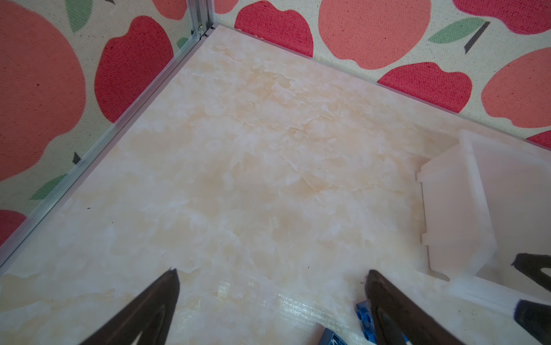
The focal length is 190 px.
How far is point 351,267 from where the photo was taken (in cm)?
23.2

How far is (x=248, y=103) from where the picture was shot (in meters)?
0.321

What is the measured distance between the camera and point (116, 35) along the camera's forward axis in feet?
0.913

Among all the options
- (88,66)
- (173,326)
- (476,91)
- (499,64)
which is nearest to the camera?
(173,326)

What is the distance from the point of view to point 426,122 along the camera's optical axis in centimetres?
36.4

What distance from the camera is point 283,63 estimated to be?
1.242ft

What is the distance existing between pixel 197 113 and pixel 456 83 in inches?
19.46

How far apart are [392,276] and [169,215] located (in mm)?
276

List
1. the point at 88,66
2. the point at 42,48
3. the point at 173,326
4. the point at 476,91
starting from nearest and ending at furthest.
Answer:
the point at 173,326
the point at 42,48
the point at 88,66
the point at 476,91

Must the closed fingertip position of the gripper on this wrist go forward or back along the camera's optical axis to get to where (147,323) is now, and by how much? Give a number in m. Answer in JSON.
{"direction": "back", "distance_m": 0.020}

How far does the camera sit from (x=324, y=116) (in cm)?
33.4

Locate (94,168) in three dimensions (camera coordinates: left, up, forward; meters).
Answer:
(0.219, 0.000, 0.238)

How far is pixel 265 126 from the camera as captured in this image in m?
0.306

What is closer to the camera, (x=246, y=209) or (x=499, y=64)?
(x=246, y=209)

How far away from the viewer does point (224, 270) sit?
21.2 cm

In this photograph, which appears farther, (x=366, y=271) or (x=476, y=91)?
(x=476, y=91)

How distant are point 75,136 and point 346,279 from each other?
1.313 feet

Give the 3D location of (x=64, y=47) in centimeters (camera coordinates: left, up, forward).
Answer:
(24.2, 13.2, 22.4)

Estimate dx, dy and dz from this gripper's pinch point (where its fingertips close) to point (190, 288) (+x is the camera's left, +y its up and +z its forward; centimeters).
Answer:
(8.3, -6.5, 10.6)

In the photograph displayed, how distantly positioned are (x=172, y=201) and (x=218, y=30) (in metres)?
0.341

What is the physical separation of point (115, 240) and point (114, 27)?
0.271m

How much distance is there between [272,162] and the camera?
28.0 cm

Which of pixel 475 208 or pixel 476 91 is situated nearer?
pixel 475 208

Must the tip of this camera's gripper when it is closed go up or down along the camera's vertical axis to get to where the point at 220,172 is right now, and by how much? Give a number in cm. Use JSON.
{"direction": "up", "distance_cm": 4.6}

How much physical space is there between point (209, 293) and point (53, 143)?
0.879 ft

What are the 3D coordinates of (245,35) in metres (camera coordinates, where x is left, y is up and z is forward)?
(0.054, 0.260, 0.402)

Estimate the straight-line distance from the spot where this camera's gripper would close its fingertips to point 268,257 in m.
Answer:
0.137
